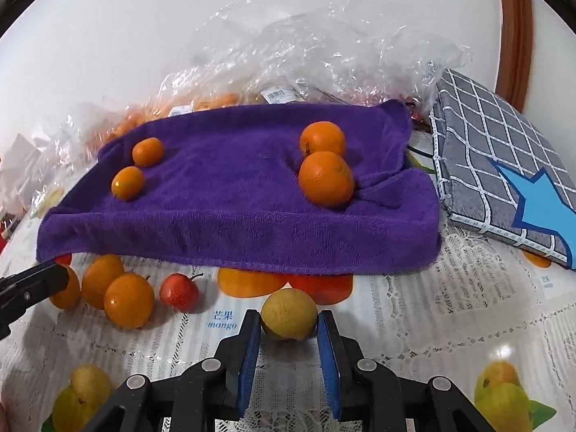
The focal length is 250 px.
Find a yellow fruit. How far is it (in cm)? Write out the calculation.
Pixel: (289, 312)
Edge pixels: (260, 312), (317, 315)
Span in pixels = sqrt((317 - 260)^2 + (315 - 312)^2) = 57 px
Actual span ≈ 2.6 cm
Distance = focal length * actual span / span in pixels = 250 * 2.6 / 57 = 11.4 cm
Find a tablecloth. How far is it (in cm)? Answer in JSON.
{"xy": [406, 302], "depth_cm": 13.1}
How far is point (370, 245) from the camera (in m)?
0.13
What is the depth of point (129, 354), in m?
0.12
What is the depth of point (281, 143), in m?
0.25
